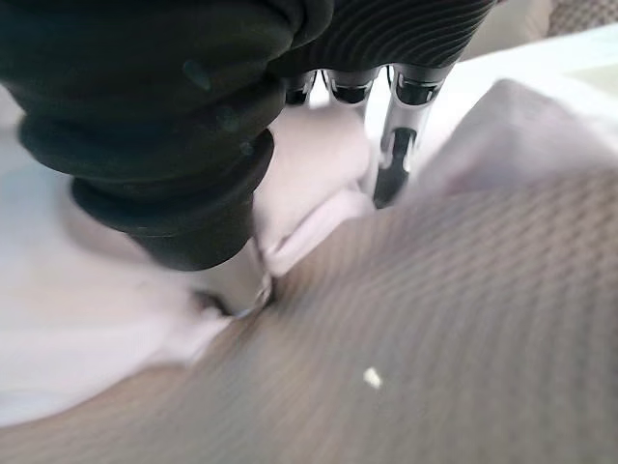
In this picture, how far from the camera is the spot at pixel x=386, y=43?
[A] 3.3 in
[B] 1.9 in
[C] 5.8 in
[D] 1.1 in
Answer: [A]
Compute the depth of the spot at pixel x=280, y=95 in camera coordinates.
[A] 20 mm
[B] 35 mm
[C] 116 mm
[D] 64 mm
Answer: [D]
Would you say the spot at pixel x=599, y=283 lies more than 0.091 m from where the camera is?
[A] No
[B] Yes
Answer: [A]
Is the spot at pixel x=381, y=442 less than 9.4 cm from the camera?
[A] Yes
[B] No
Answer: [A]
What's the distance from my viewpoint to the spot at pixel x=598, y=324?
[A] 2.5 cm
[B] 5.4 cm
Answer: [B]
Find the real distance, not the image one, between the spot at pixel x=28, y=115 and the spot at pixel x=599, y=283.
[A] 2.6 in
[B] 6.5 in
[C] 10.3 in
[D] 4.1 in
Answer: [D]
